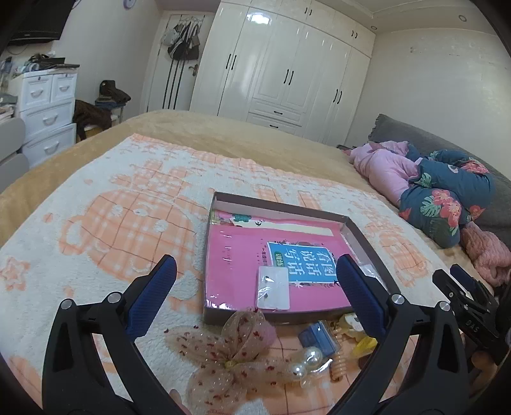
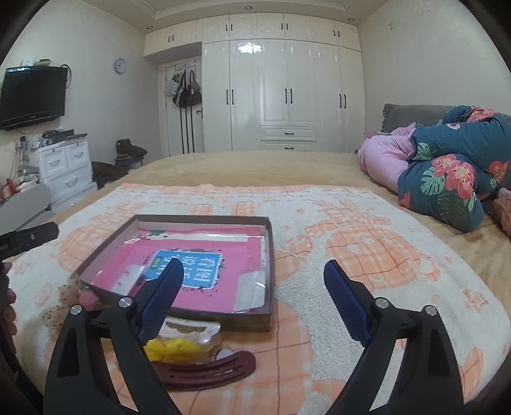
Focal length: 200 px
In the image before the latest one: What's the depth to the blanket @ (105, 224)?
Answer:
23.9cm
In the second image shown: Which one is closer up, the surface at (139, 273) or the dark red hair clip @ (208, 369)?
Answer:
the dark red hair clip @ (208, 369)
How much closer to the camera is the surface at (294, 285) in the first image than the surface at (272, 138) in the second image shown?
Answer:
231.0cm
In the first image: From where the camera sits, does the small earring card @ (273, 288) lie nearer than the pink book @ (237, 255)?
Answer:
yes
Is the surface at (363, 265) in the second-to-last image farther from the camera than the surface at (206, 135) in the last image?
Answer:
no
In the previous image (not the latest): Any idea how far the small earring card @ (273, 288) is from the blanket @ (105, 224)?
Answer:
26.5cm
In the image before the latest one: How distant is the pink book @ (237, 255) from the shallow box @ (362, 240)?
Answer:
26.1cm
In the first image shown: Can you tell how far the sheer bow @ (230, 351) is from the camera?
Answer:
13.1cm
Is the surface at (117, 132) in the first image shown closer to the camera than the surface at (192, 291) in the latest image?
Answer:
no
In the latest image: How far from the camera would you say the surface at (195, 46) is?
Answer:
209.4cm
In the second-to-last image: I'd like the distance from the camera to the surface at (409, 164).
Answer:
76.4cm
